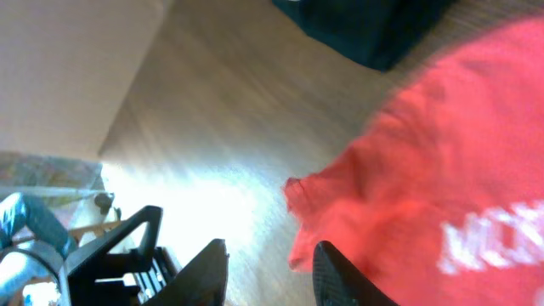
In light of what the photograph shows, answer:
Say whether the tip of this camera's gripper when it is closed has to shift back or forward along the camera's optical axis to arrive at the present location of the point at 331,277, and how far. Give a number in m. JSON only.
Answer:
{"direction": "back", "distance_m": 0.023}

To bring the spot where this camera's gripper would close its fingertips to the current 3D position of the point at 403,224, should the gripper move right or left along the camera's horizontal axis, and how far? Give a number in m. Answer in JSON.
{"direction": "right", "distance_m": 0.123}

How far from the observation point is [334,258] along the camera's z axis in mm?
77

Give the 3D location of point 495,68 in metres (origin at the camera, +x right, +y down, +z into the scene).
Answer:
(0.194, -0.072, 0.235)

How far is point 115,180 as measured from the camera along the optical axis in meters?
0.606

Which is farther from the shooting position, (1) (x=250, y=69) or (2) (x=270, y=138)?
(1) (x=250, y=69)

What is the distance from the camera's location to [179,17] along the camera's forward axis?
555 mm

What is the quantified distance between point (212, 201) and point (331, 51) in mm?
270

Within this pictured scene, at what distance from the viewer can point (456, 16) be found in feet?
0.877

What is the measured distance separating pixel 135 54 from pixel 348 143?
1.766 ft

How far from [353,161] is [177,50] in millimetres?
419

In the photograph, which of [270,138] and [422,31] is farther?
[270,138]

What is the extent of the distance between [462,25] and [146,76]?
22.23 inches

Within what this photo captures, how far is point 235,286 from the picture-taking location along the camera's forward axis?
1.205 feet

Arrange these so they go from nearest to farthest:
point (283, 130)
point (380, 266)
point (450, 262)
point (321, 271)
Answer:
point (321, 271), point (450, 262), point (380, 266), point (283, 130)

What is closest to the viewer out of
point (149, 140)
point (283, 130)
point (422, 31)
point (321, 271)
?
point (321, 271)

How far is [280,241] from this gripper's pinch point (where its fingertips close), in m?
0.254

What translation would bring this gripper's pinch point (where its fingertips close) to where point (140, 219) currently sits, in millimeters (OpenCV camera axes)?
(-105, 20, 129)

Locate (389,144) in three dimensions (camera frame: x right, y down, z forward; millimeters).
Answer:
(122, -8, 280)

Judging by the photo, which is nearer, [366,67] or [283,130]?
[366,67]

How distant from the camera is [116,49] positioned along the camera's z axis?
0.592 m

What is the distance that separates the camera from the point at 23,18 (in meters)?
0.489

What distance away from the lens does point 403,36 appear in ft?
0.912

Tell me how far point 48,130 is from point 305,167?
0.618 m

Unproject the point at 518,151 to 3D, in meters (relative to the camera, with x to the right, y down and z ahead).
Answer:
(0.200, 0.000, 0.220)

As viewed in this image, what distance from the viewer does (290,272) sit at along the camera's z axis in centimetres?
32.3

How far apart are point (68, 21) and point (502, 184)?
27.73 inches
